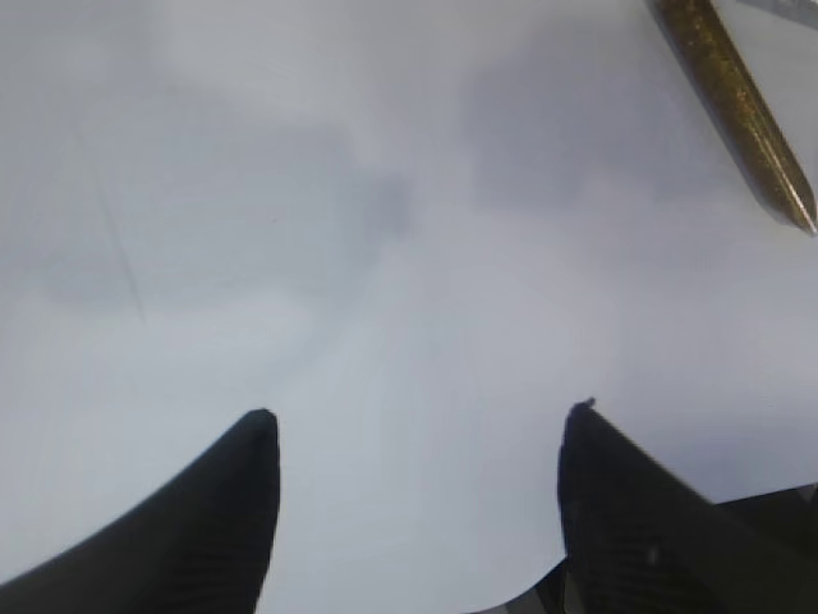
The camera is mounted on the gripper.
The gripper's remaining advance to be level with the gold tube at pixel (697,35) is 4.8 in.
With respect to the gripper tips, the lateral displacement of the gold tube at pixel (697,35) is 3.6 in right.
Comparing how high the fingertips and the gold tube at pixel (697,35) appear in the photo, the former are lower.
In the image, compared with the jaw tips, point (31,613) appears lower.
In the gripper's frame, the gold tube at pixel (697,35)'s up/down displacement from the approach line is 2.9 in up.
